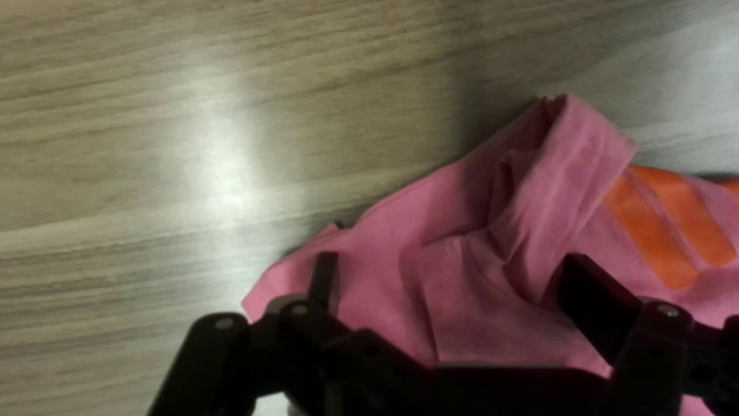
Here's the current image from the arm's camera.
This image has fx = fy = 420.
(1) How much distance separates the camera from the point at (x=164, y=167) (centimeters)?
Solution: 16.8 cm
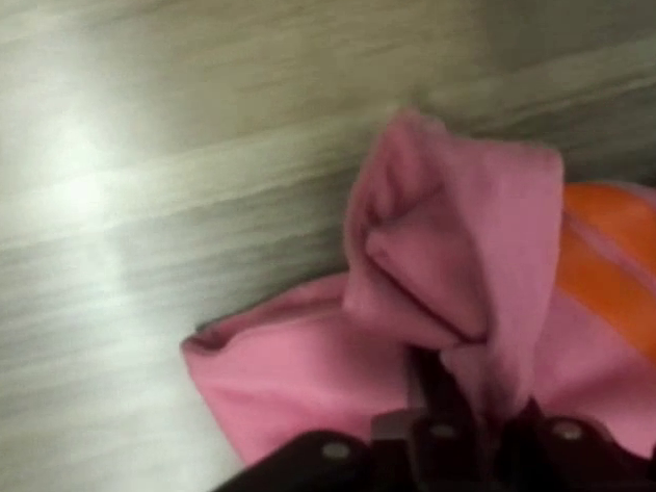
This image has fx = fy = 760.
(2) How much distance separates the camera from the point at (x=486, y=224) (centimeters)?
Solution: 14.9 cm
